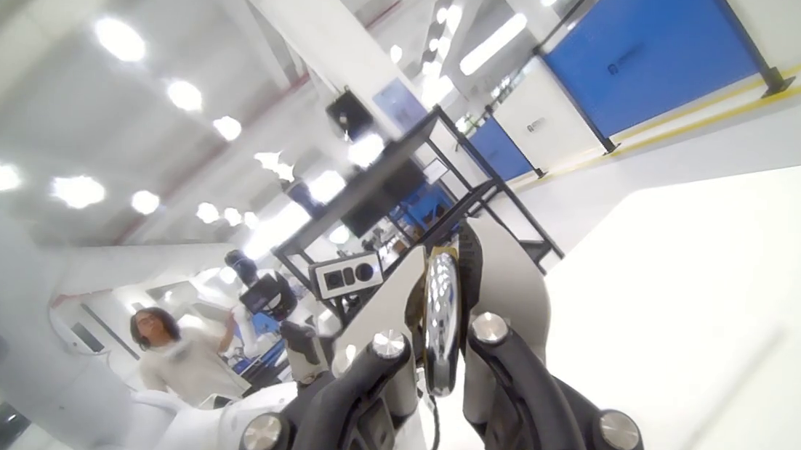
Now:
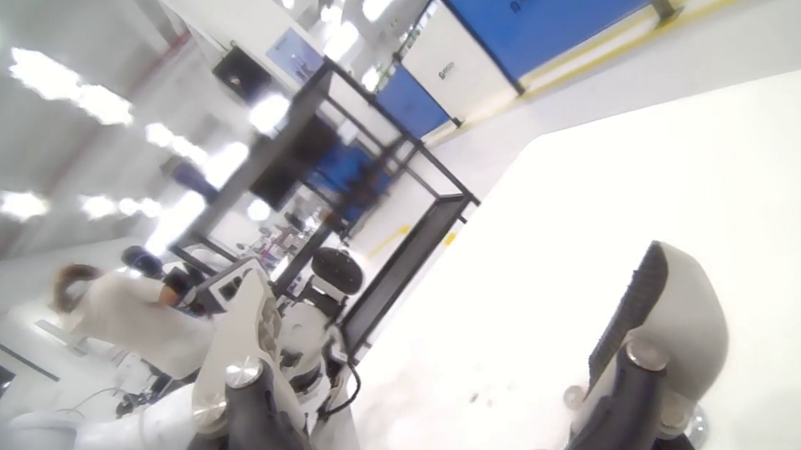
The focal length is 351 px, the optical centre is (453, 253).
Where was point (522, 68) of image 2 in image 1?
[614, 127]
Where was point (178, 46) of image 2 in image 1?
[297, 86]
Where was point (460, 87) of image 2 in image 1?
[547, 140]
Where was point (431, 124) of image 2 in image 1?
[513, 172]
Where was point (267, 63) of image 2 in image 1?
[372, 106]
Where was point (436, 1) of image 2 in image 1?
[534, 60]
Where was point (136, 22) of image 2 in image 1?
[268, 62]
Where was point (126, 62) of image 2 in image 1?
[251, 95]
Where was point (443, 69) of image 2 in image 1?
[532, 123]
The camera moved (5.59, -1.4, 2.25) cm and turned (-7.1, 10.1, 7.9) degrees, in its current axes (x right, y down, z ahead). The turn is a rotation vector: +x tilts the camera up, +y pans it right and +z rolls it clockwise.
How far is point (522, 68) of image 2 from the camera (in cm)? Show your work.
In image 1: (614, 127)
Lens distortion: small
Corrected for the turn = (614, 127) rotated by (7.1, -10.1, -7.9) degrees = (530, 68)
Parallax in x = 530 - 522 = 8 px, too small to triangulate
Depth by eye: about 324.0 cm
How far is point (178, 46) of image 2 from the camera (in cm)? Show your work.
In image 1: (297, 86)
Lens distortion: too large to triangulate
Depth by eye: about 445.9 cm
